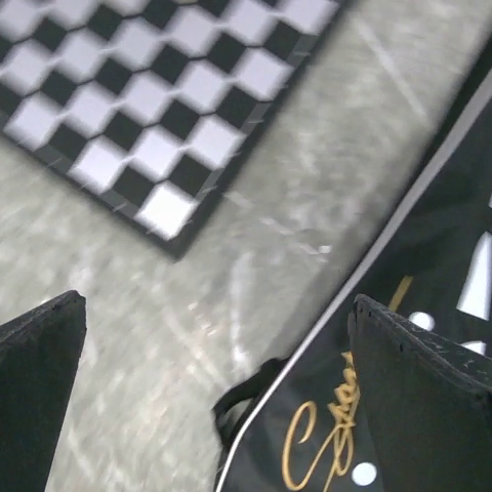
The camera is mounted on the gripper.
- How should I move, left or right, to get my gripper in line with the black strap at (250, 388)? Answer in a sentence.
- To reach the black strap at (250, 388), the hand has to go right.
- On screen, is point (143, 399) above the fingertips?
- No.
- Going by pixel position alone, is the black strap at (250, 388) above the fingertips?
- No.
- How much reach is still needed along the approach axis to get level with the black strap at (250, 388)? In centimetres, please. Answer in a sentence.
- In the gripper's forward direction, the gap from the tips to the black strap at (250, 388) measures 6.8 centimeters.
